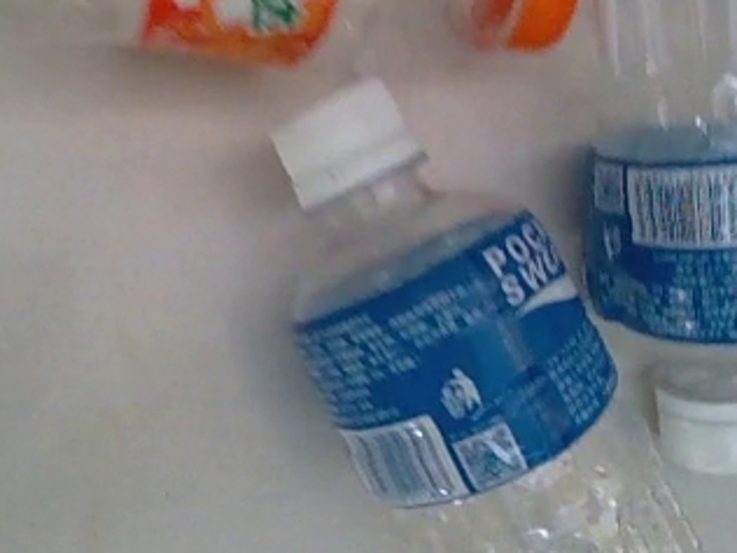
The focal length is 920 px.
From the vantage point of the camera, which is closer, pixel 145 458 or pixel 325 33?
pixel 325 33

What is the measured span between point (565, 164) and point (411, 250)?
0.09 m

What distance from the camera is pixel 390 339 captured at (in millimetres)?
193

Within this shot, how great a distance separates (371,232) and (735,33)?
0.319 feet

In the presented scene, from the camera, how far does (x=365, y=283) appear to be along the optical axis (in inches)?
7.85

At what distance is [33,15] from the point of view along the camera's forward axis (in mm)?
183

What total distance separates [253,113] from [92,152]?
43mm

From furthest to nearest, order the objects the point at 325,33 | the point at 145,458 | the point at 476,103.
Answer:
1. the point at 476,103
2. the point at 145,458
3. the point at 325,33

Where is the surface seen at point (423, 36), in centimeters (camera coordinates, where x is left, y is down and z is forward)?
(-1.4, -6.3, 23.6)

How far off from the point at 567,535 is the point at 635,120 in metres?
0.10

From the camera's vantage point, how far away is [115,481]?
0.723 feet

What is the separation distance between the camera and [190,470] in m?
0.23

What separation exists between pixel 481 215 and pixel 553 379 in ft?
0.12

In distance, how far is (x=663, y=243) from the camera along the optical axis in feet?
0.75

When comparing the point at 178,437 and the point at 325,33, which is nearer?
the point at 325,33

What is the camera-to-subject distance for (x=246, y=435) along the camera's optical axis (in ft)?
0.76

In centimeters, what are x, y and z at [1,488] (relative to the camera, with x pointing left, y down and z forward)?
(8.5, 4.9, 21.1)

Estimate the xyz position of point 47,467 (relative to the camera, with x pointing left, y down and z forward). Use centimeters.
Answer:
(7.5, 4.5, 21.5)

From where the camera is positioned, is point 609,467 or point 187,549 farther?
point 187,549

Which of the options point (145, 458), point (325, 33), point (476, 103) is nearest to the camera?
point (325, 33)

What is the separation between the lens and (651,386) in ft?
0.89

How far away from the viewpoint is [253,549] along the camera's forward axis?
0.23 meters
